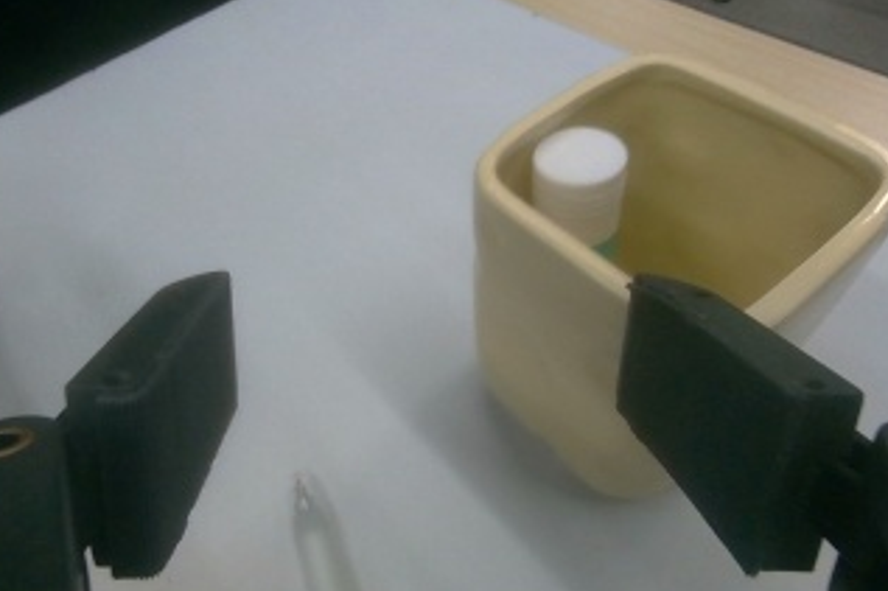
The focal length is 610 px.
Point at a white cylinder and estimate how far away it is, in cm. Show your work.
Pixel: (581, 155)
Edges: (533, 180), (622, 192)
Size in the image = √((622 − 533)² + (192 − 180)²) = 90 px
Actual size ≈ 2.5 cm
Depth = focal length × actual size / size in the image = 610 × 2.5 / 90 = 16.9 cm
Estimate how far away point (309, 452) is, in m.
0.24
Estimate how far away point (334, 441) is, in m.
0.24
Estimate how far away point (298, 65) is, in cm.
40.9
